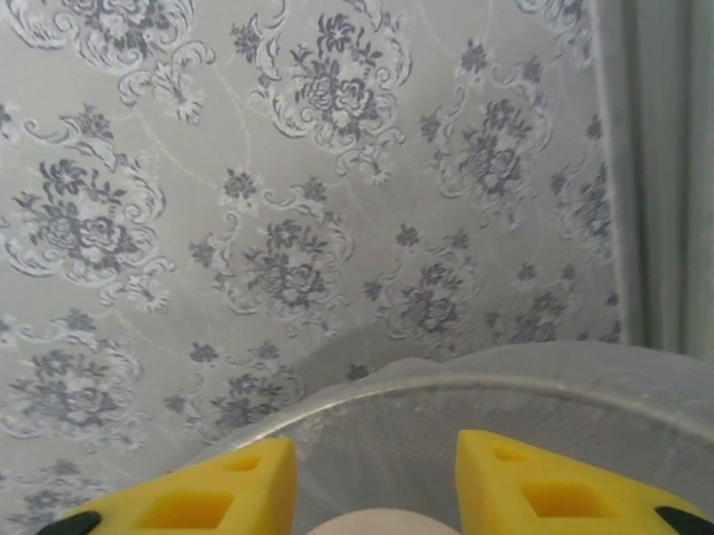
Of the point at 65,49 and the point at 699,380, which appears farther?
the point at 65,49

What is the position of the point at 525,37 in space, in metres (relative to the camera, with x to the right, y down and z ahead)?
(0.076, -0.103, 0.214)

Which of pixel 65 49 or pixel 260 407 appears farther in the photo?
pixel 260 407

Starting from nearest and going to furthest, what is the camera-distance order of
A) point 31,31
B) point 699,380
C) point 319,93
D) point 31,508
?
1. point 699,380
2. point 31,31
3. point 319,93
4. point 31,508

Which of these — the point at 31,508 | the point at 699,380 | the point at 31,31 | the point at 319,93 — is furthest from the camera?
the point at 31,508

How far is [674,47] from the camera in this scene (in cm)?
20.7

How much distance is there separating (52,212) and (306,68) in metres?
0.112

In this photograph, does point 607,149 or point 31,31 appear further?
point 607,149

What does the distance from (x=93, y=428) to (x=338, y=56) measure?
20.8cm

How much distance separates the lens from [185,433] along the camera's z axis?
0.845 feet

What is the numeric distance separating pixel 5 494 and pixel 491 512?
0.877 ft

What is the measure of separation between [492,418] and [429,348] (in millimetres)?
123

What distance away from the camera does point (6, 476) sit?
0.769ft

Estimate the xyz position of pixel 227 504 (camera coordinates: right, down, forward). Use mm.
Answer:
(-18, 33, 68)

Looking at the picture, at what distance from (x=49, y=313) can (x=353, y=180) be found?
5.54 inches

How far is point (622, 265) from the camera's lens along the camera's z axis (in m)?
0.301

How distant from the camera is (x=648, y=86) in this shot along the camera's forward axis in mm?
223

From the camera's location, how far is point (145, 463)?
25.8 cm

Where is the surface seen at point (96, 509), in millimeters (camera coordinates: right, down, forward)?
(-35, 33, 66)

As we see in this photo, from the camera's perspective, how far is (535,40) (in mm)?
217

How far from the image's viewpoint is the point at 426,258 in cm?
25.5

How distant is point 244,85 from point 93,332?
125 millimetres

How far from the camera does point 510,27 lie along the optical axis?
0.689 feet
